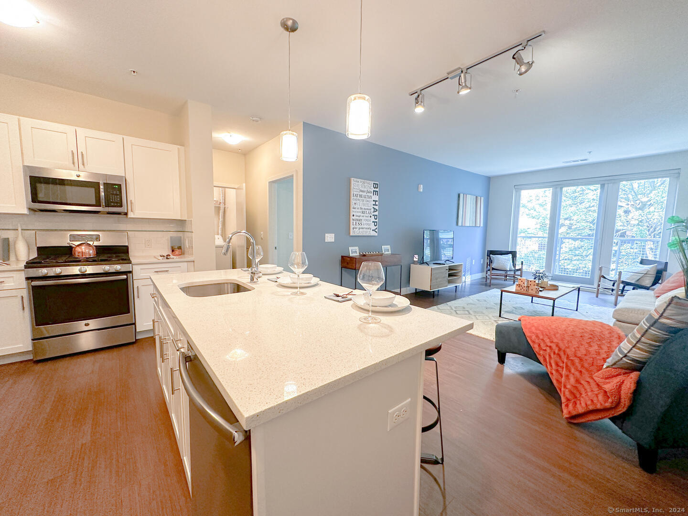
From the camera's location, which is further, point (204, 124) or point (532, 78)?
point (204, 124)

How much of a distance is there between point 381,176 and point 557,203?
4393mm

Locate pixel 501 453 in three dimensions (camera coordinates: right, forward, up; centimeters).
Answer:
(89, 153, -111)

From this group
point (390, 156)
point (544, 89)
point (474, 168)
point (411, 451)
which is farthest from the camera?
point (474, 168)

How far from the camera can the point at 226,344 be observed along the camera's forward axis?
2.84 ft

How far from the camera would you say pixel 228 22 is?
1897mm

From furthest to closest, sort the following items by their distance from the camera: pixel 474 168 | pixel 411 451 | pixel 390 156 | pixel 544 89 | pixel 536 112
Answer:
pixel 474 168 → pixel 390 156 → pixel 536 112 → pixel 544 89 → pixel 411 451

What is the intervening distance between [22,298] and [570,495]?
4.16m

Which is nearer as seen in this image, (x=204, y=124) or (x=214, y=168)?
(x=204, y=124)

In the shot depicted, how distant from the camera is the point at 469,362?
255 centimetres

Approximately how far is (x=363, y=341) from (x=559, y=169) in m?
7.31

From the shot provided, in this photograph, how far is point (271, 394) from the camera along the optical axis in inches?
23.8

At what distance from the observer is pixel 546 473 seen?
4.59ft

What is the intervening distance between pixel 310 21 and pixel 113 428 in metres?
2.98

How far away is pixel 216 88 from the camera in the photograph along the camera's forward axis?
2787 millimetres

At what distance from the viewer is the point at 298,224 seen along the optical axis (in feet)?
12.2

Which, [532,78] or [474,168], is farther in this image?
[474,168]

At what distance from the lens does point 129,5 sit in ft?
5.79

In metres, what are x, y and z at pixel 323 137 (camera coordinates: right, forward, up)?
(-0.29, 3.81, 1.70)

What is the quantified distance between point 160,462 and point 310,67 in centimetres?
304

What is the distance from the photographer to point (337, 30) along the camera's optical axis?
1.96 metres

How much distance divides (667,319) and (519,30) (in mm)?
2055

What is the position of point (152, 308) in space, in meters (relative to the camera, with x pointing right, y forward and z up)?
(-2.15, 3.03, -0.57)
